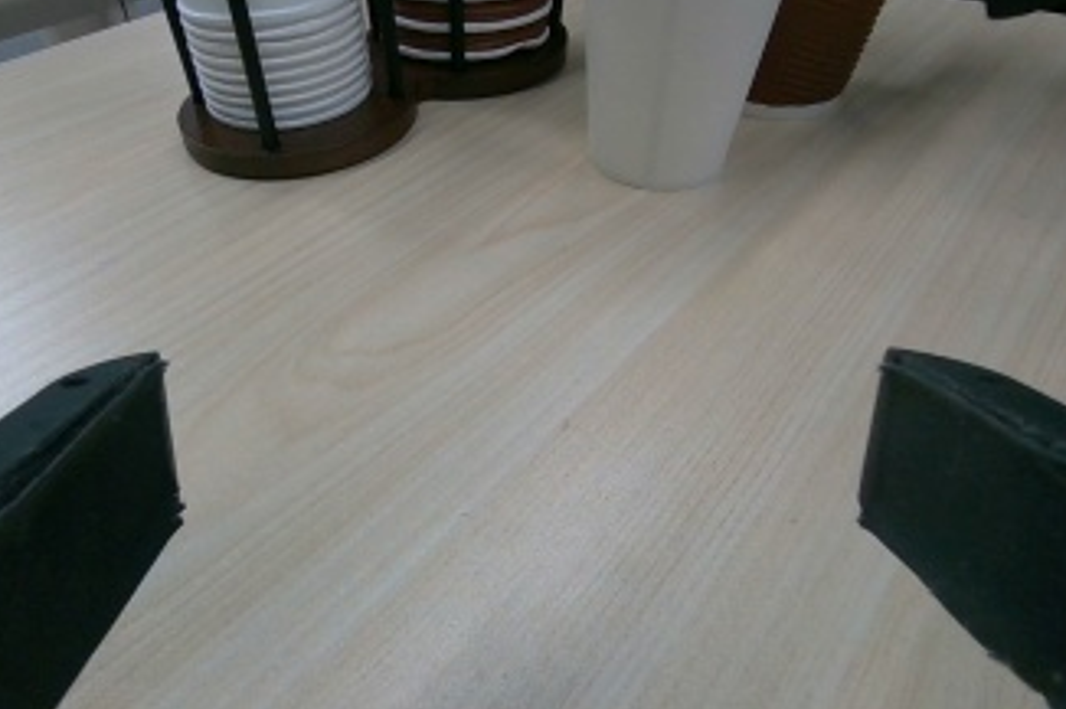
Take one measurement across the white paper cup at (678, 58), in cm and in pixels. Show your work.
Real span ≈ 5.7 cm
Edge pixels: (586, 58), (756, 58)
Span in pixels = 756 - 586 = 170 px
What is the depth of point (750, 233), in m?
0.250
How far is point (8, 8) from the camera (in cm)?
135.3
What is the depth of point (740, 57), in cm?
23.8
